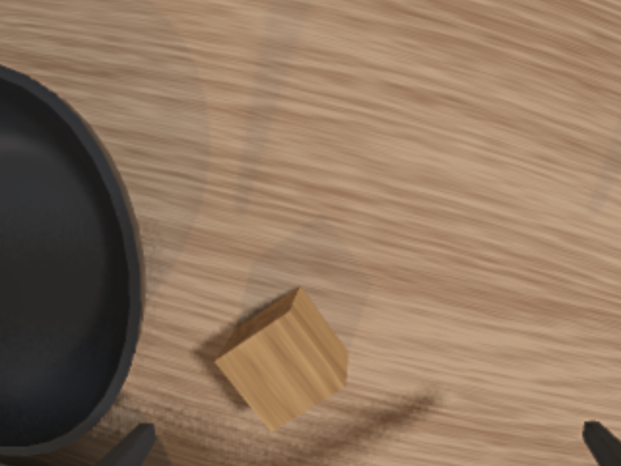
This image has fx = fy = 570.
range to the cube near x=286, y=360 - 6 inches
distance from camera to the spot at x=565, y=437 - 6 inches
the spot at x=51, y=263 range from camera - 6 inches
the spot at x=332, y=177 camera range - 6 inches
straight-line distance the cube near x=286, y=360 to the spot at x=53, y=218 - 3 inches
the spot at x=604, y=445 vs the spot at x=315, y=325 farther - the spot at x=315, y=325
the spot at x=361, y=6 camera range - 6 inches
